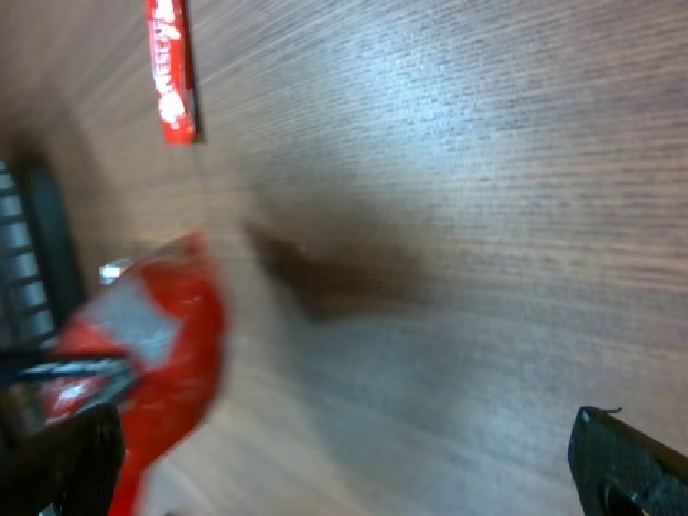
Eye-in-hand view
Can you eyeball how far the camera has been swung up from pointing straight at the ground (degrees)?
48
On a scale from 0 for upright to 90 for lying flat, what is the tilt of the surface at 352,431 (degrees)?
90
